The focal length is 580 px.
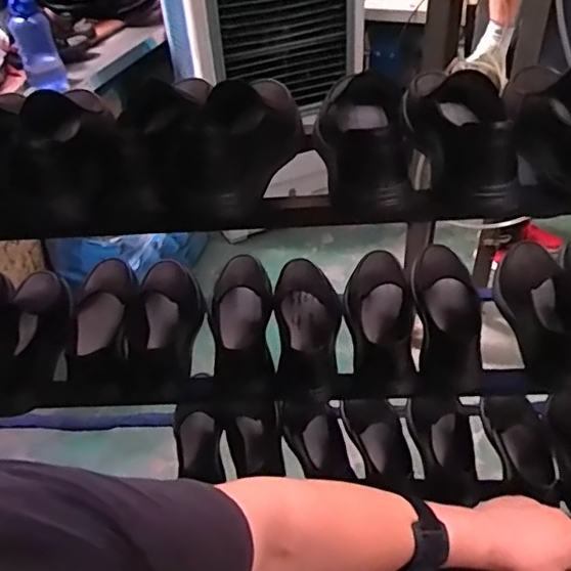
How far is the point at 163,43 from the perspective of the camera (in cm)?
201.6

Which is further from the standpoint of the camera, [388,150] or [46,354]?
[46,354]

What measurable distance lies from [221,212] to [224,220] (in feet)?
0.033

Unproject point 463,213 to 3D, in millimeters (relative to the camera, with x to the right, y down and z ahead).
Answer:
(179, -73, 579)

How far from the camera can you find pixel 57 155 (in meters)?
0.574

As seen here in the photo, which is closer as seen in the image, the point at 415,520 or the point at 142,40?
the point at 415,520

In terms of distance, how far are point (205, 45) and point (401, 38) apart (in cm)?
76.9

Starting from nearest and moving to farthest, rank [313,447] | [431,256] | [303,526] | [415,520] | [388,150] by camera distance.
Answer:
[303,526], [415,520], [388,150], [431,256], [313,447]

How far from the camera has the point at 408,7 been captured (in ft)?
6.921

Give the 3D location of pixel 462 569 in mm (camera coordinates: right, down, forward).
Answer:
(156, 252, 510)

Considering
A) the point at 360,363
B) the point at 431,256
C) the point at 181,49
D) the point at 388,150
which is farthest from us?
the point at 181,49

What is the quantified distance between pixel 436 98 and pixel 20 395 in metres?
0.663

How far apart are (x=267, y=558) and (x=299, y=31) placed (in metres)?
1.799

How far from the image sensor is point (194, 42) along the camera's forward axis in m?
1.798

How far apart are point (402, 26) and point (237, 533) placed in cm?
212.0

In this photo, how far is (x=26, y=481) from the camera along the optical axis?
24.8 centimetres

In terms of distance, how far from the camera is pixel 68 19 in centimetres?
190.1

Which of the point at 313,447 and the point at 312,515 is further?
the point at 313,447

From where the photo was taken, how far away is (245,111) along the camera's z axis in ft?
2.161

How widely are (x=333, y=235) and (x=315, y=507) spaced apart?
177.4 cm

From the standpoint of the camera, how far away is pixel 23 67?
1607 mm

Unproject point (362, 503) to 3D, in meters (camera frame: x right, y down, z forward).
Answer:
(0.064, 0.181, 0.477)
